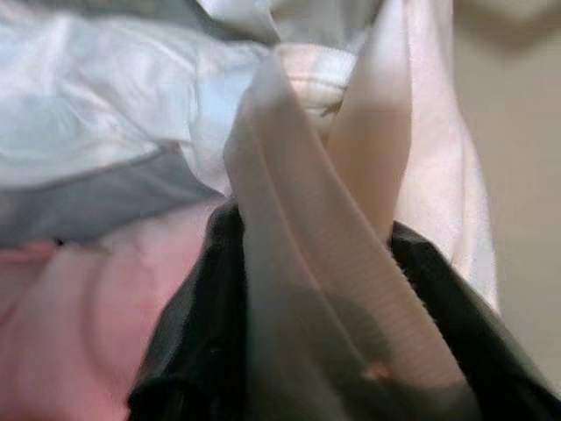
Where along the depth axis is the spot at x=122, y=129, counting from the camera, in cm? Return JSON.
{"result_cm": 20.4}

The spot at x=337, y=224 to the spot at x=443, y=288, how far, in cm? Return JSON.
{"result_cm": 2.2}

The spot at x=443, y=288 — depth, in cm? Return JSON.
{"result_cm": 6.2}

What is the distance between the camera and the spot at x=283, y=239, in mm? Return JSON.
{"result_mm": 66}

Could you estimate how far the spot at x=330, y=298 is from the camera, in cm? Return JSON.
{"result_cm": 6.1}

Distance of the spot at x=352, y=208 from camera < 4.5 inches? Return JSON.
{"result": true}

